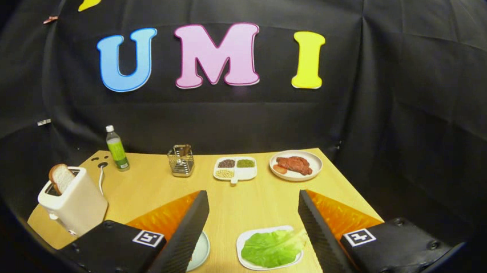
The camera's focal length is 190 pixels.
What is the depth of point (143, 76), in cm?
70.9
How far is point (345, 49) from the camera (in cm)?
83.3
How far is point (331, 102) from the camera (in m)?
0.91
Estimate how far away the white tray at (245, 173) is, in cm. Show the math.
Real size ≈ 16.2 cm
Opposite edges: (213, 170), (257, 170)
Size in the image = 257 − 213 = 44 px
Distance = focal length × real size / size in the image = 190 × 16.2 / 44 = 70.0 cm
